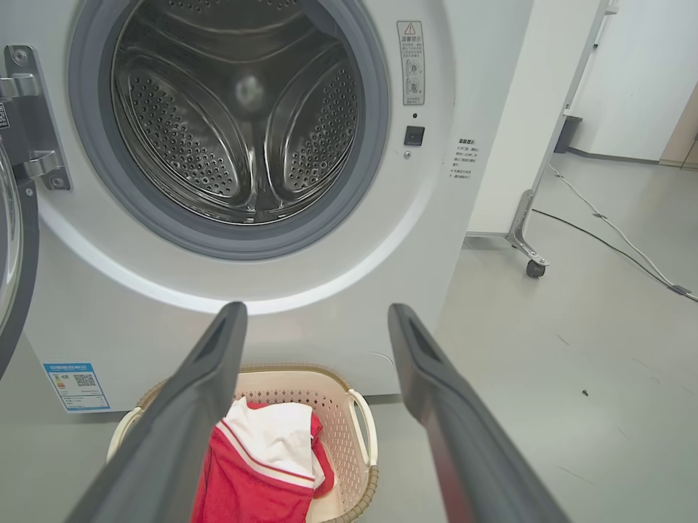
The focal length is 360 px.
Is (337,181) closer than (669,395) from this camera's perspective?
Yes

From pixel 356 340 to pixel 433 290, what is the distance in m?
0.142

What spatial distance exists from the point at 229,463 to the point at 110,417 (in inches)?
9.21

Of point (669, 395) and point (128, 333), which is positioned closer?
point (128, 333)

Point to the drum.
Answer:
(243, 117)

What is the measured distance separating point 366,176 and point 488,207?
0.932 m

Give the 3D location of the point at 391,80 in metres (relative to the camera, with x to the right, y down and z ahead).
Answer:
(0.044, -0.190, 0.381)

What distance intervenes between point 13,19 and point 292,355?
1.635ft

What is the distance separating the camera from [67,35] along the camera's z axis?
309 mm

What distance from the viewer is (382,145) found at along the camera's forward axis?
0.413m

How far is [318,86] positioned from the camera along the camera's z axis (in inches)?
26.83

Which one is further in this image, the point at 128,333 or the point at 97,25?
the point at 128,333

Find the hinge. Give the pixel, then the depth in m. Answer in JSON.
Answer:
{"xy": [29, 123], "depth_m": 0.328}

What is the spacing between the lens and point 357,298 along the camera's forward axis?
51.0 centimetres

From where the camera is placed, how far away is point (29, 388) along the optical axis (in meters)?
0.499

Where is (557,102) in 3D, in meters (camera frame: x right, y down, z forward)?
(0.608, -0.465, 1.083)

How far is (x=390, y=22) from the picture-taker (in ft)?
1.154

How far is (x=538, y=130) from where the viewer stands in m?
1.118

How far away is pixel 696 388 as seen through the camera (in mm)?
827
